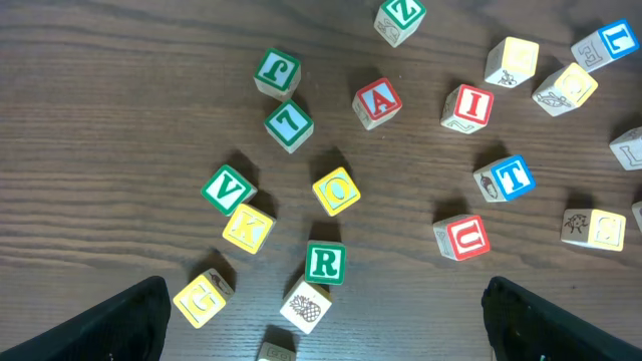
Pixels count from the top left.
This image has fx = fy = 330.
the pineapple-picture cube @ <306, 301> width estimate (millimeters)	32
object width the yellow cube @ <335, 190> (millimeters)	30
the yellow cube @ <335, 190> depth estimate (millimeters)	259
